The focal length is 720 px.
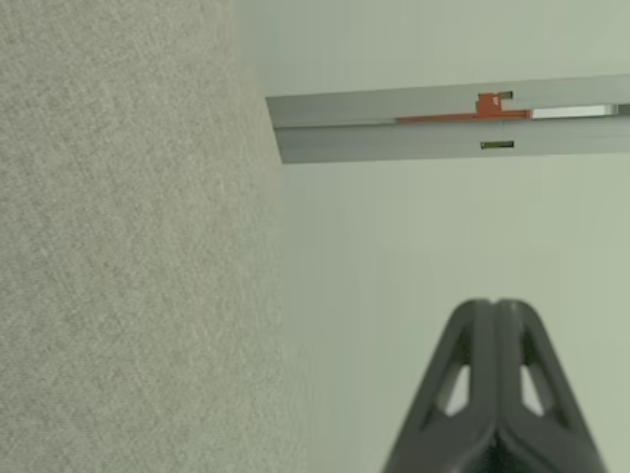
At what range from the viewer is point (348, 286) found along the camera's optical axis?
0.871 meters

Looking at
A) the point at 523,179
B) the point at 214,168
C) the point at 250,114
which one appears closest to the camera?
the point at 214,168

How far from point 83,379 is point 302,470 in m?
0.222

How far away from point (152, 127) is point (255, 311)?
12.0cm

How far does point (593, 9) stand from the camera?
64.5 cm

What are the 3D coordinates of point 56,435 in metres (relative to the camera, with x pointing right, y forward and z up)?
(-0.077, 0.236, -0.061)

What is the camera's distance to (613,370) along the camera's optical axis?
32.47 inches

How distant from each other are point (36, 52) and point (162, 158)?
74 mm

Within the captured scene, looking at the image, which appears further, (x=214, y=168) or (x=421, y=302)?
(x=421, y=302)

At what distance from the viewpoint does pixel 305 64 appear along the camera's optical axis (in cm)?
74.9

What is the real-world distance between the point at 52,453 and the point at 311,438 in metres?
0.240

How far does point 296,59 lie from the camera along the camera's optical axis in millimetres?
750

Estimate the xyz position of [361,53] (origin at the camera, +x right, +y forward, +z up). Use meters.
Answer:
(0.050, 0.729, 0.182)

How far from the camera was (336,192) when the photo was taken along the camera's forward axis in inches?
32.10

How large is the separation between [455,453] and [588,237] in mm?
742

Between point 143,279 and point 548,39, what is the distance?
521mm

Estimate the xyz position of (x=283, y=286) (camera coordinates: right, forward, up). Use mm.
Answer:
(-16, 423, -29)

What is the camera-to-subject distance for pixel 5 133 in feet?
0.740

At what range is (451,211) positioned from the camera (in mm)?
788

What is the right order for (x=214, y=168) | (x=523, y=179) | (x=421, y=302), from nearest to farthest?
(x=214, y=168) → (x=523, y=179) → (x=421, y=302)

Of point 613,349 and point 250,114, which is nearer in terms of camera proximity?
point 250,114

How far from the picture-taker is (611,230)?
0.741 metres
